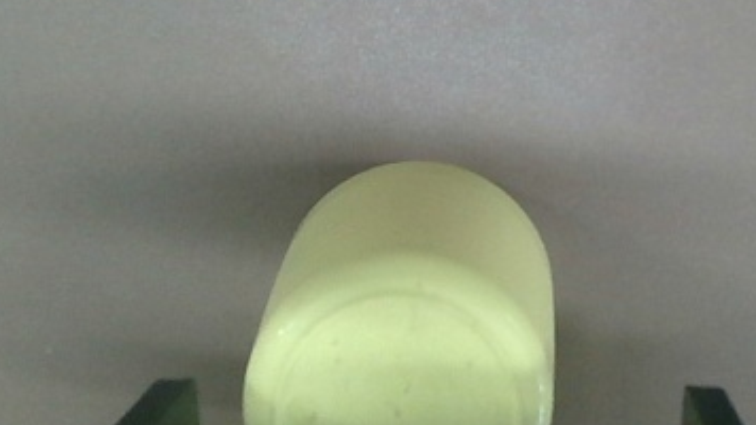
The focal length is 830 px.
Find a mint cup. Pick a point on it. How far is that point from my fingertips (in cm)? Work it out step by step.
Where the fingertips would meet: at (448, 406), depth ~ 16.4 cm
Mint cup: at (400, 370), depth ~ 14.4 cm
Forward = object depth - fingertip depth = 14.4 - 16.4 = -2.0 cm
Right of the fingertips ~ -0.7 cm
Down from the fingertips ~ -1.3 cm
Distance = sqrt(forward**2 + right**2 + down**2) = sqrt((-2.0)**2 + (-0.7)**2 + (-1.3)**2) = 2.5 cm
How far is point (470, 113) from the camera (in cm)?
22.9
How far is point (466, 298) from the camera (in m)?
0.145
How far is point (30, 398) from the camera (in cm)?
22.2
